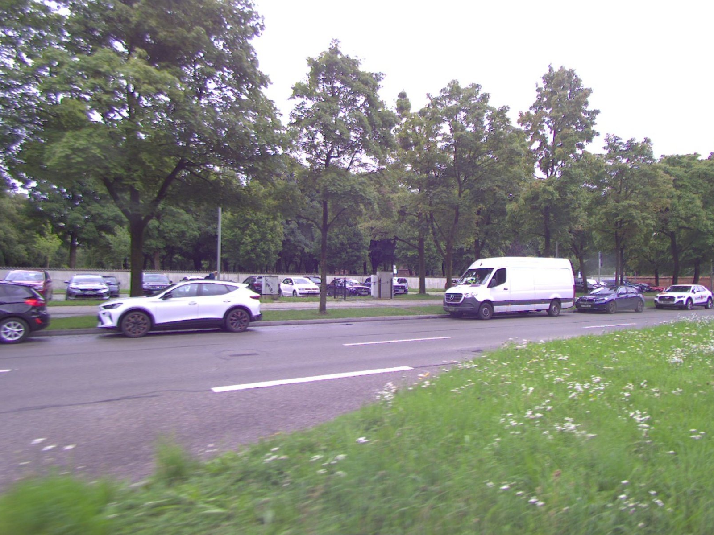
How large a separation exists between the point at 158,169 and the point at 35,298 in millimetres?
7265

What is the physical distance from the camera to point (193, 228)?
55.1 meters

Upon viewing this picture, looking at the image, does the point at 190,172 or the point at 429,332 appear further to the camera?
the point at 190,172

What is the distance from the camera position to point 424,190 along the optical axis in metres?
21.9

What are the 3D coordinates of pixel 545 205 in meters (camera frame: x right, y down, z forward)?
(10.52, -3.33, 24.24)

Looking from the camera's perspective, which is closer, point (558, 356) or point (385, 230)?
point (558, 356)

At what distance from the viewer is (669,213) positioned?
28986 millimetres

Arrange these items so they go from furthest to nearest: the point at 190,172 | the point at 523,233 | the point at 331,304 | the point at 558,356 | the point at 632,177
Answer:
the point at 523,233
the point at 632,177
the point at 331,304
the point at 190,172
the point at 558,356

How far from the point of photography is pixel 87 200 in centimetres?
4594

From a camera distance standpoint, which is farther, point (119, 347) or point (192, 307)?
point (192, 307)

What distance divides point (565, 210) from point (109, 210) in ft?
142

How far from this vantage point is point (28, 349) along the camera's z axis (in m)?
9.12

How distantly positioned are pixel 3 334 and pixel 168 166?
7919 millimetres

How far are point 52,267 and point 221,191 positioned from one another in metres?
30.1

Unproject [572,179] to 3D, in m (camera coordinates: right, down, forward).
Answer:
(11.10, -4.35, 22.40)

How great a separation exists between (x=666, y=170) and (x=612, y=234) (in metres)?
6.38

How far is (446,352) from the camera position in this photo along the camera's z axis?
8.31m

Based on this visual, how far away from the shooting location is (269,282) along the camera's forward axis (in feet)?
81.1

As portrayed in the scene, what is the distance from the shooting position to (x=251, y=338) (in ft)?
35.5

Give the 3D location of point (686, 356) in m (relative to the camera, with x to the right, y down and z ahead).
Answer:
(4.78, 1.25, 6.27)

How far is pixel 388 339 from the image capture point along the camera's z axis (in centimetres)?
1041

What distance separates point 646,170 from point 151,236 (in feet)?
168

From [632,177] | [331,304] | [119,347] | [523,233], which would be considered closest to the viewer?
[119,347]
